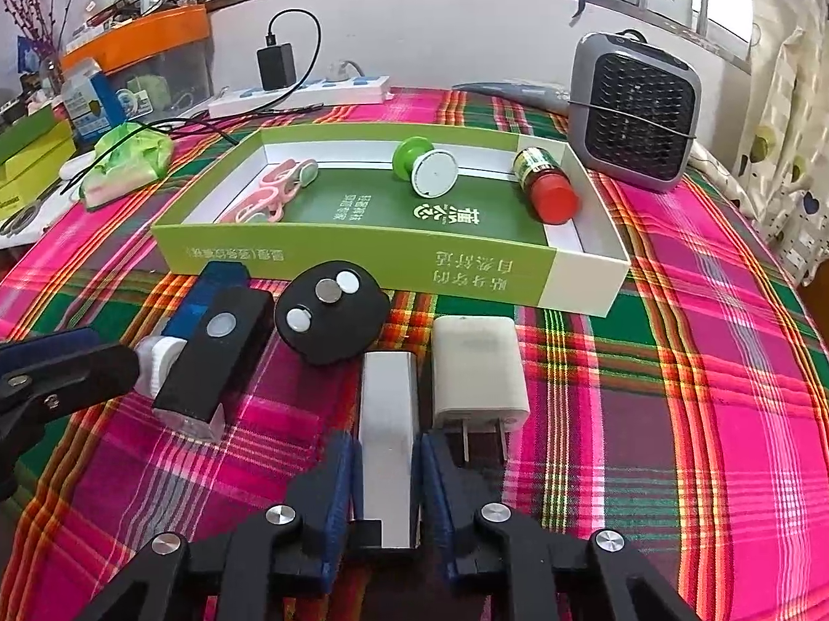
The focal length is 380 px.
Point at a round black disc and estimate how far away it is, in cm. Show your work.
Pixel: (331, 318)
Endpoints: (292, 349), (372, 276)
Span in pixels = sqrt((372 - 292)^2 + (349 - 276)^2) = 108 px
True span: about 4.5 cm
Depth = focal length * true span / span in pixels = 380 * 4.5 / 108 = 15.8 cm
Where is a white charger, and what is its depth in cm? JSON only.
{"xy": [476, 372], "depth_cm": 12.5}
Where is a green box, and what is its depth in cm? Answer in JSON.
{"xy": [359, 254], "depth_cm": 16.3}
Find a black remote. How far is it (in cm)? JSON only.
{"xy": [219, 358], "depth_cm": 13.2}
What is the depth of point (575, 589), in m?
0.063
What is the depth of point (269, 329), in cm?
15.7
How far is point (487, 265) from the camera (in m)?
0.154
